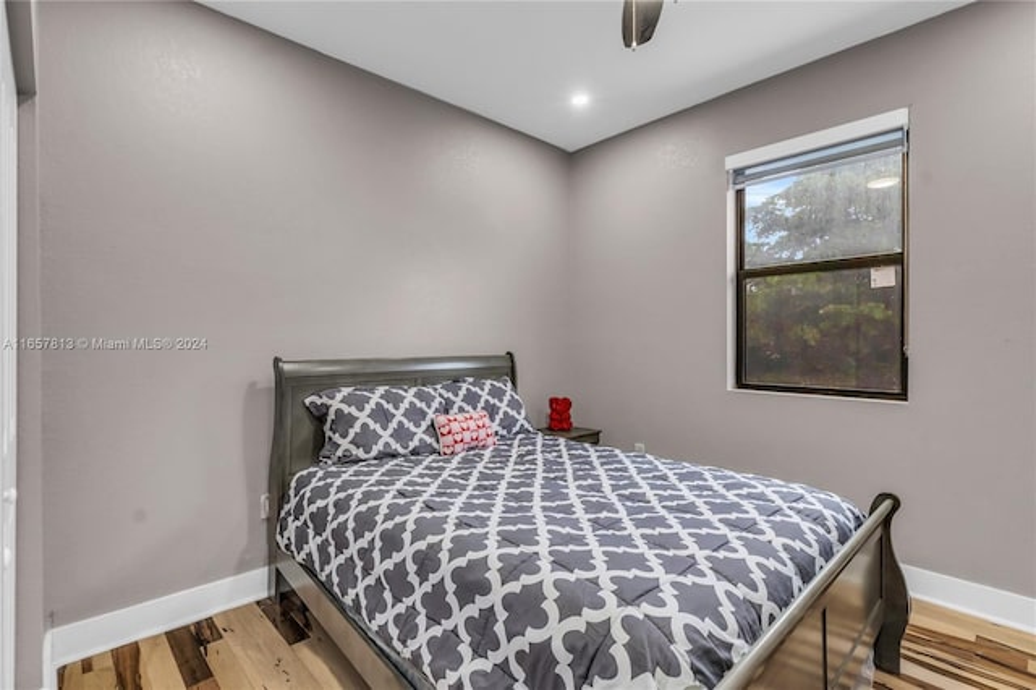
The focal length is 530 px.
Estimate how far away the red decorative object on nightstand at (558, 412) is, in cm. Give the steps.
Endpoints: (560, 396), (560, 431)
Real size: about 23.9 cm
Apparent size = 431 - 396 = 35 px
Distance = focal length * real size / apparent size = 530 * 23.9 / 35 = 361.9 cm
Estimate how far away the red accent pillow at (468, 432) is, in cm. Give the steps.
Endpoints: (437, 437), (493, 425)
Real size: about 28.7 cm
Apparent size = sqrt((493 - 437)^2 + (437 - 425)^2) = 57 px
Distance = focal length * real size / apparent size = 530 * 28.7 / 57 = 266.9 cm
